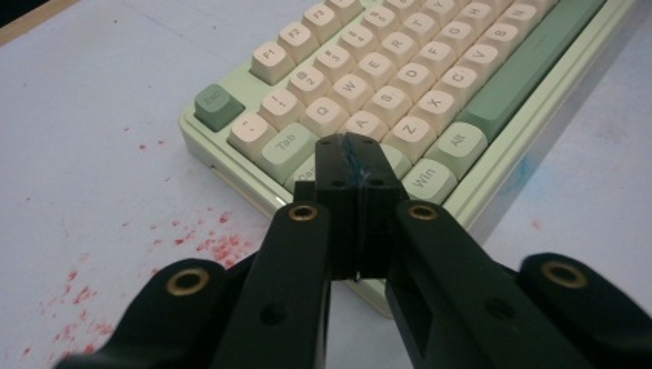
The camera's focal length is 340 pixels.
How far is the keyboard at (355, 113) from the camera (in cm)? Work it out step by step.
Physical span ≈ 17.5 cm
Opposite edges: (182, 113), (551, 113)
Span in pixels = 551 - 182 = 369 px
Depth = focal length * physical span / span in pixels = 340 * 17.5 / 369 = 16.1 cm
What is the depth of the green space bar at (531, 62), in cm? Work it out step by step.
Physical span ≈ 1.7 cm
Opposite edges: (516, 49), (544, 73)
Span in pixels = sqrt((544 - 516)^2 + (73 - 49)^2) = 37 px
Depth = focal length * physical span / span in pixels = 340 * 1.7 / 37 = 15.6 cm
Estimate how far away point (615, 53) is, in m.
0.183
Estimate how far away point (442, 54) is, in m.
0.161
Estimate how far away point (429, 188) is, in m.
0.127
